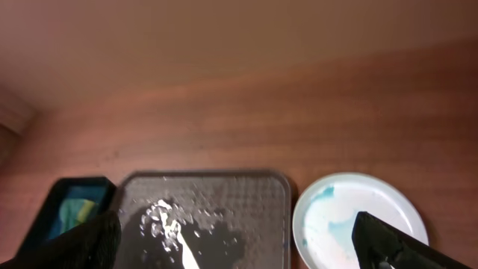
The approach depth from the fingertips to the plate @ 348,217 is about 236 mm.
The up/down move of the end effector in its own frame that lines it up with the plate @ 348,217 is 221 mm down.
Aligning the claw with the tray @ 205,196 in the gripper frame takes 67 mm to the left and 255 mm down.
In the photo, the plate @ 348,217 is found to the right of the gripper.
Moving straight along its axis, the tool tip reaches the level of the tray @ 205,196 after 331 mm.
